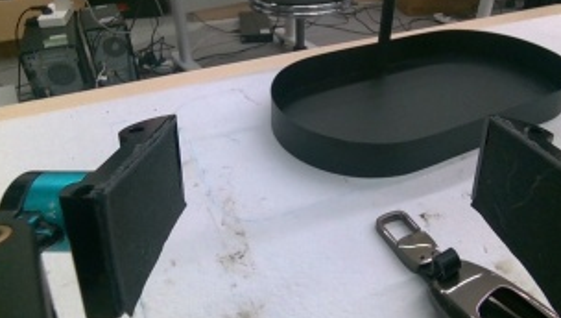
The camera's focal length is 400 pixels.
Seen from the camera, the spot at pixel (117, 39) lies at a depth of 150 cm.
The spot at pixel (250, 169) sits 30 cm from the camera.
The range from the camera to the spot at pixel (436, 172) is 29 cm.
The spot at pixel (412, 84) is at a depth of 40 cm.
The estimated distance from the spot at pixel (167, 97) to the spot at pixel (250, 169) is 15 cm.
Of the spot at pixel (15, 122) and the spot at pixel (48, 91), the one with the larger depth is the spot at pixel (48, 91).
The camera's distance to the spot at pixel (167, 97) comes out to 39 cm.
